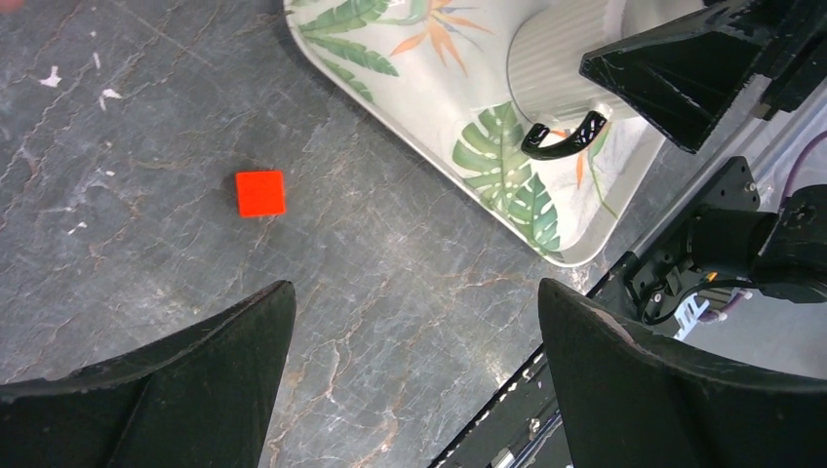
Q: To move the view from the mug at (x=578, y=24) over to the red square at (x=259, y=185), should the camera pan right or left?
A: left
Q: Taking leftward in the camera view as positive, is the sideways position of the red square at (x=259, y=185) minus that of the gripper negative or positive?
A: positive
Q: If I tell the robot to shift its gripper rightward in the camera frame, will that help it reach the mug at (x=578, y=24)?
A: yes
